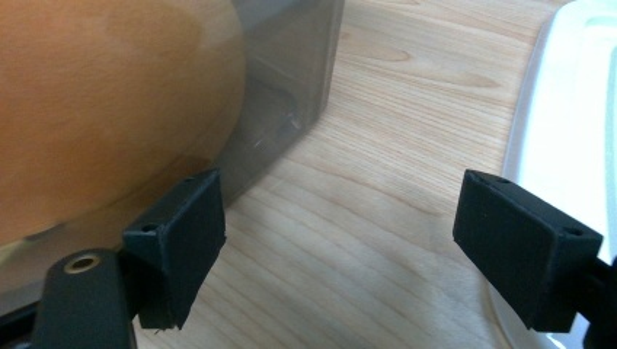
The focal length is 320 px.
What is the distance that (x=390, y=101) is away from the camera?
16.6 centimetres

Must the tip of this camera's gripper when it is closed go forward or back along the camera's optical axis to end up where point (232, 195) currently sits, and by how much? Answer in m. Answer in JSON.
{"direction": "forward", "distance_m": 0.019}

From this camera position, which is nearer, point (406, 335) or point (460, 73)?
point (406, 335)

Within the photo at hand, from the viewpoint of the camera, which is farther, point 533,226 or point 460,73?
point 460,73

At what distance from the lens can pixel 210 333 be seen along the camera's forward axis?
4.10 inches

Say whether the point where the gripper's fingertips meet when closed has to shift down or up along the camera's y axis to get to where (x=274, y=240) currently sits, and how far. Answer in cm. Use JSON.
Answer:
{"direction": "down", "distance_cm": 1.9}

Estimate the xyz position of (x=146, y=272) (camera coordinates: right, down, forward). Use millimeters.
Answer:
(-33, 20, 63)

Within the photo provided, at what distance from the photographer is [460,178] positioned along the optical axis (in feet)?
0.453

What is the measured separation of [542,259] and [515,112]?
0.122 metres

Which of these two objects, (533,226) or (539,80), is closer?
(533,226)

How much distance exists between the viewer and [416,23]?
20.8cm

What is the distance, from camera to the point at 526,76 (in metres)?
0.177

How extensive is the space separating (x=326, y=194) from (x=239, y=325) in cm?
6.0

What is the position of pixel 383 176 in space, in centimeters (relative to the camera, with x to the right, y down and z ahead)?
(3.3, 0.1, 13.9)

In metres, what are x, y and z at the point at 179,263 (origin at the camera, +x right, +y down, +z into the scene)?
(-0.028, 0.019, 0.068)

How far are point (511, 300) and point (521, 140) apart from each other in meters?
0.104

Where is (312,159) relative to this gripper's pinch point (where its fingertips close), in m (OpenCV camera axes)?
(-0.007, -0.013, 0.033)

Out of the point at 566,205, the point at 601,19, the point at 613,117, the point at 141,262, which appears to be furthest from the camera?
the point at 601,19

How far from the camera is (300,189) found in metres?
0.136

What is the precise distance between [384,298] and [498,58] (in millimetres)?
160

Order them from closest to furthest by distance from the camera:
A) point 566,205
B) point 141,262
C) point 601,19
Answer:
point 141,262
point 566,205
point 601,19

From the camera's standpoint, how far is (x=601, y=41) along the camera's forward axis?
194mm

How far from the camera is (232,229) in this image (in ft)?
0.412

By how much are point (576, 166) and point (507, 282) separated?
0.102m

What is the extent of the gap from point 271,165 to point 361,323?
0.075 meters

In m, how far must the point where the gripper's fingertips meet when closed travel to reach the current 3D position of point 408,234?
0.036

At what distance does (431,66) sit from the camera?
0.183m
